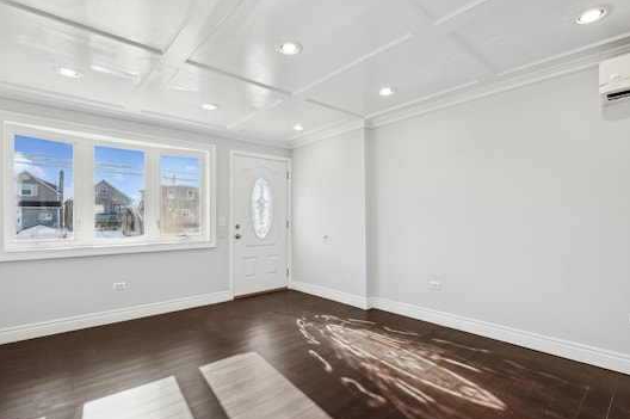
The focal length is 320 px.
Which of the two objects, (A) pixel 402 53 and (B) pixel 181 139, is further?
(B) pixel 181 139

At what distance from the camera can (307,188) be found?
5542 millimetres

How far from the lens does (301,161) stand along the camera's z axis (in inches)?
224

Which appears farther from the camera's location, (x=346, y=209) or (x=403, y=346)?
(x=346, y=209)

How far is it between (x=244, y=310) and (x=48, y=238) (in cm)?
247

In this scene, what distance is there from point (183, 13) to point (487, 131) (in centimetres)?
299

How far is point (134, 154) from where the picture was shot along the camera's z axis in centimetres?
461

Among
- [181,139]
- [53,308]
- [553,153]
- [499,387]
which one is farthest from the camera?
[181,139]

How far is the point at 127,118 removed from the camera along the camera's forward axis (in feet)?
14.4

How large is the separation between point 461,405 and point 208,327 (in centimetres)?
292

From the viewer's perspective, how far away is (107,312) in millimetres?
4191

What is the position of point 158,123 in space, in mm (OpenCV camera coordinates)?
(-2146, -1189, 4608)

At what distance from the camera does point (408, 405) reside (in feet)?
7.14

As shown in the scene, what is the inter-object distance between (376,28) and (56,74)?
300cm

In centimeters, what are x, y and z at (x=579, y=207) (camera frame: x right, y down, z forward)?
(240, -2, 267)

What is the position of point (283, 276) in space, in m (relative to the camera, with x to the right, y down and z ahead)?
(-0.54, 1.22, 5.82)

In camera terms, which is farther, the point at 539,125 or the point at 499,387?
the point at 539,125

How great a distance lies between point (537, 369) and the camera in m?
2.55

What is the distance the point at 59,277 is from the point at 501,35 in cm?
513

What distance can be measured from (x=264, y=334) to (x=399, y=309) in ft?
5.90

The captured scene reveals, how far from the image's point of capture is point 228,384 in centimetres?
257

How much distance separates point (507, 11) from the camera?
6.67ft

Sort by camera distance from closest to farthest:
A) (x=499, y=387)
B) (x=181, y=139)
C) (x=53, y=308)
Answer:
(x=499, y=387) < (x=53, y=308) < (x=181, y=139)
